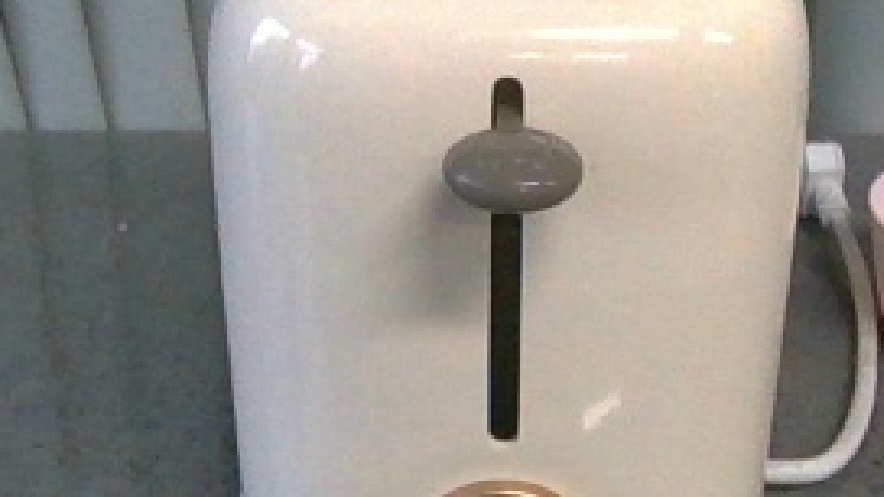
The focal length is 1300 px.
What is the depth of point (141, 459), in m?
0.388
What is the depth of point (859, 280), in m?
0.467
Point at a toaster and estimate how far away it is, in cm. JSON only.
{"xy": [511, 147], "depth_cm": 22.1}
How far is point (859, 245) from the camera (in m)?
0.517
